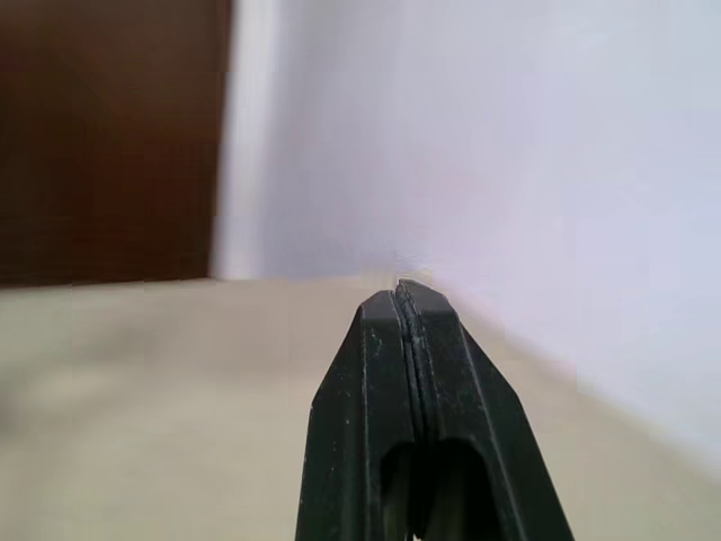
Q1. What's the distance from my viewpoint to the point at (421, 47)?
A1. Roughly 80cm from the viewpoint.

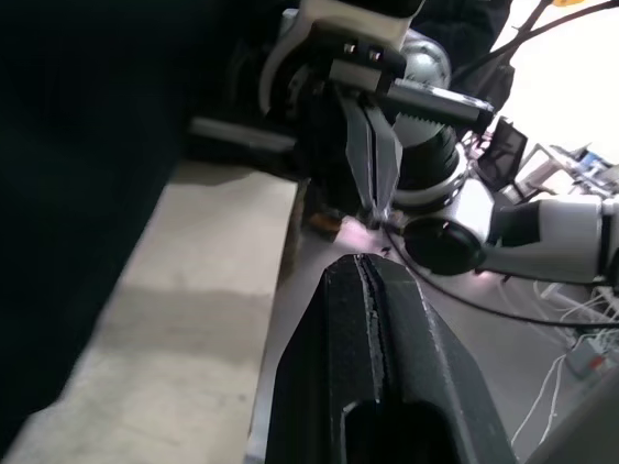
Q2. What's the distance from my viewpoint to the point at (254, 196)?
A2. Roughly 53cm from the viewpoint.

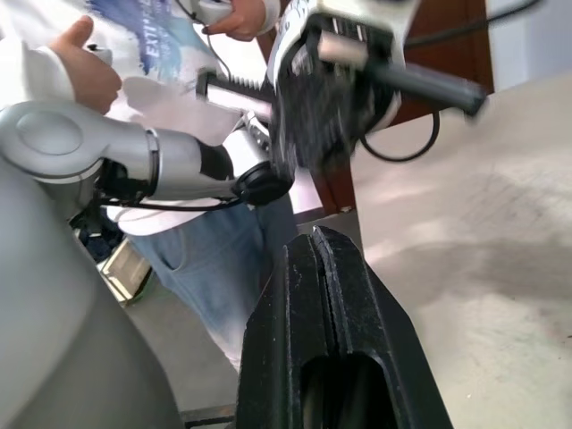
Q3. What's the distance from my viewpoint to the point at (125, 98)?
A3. Roughly 49cm from the viewpoint.

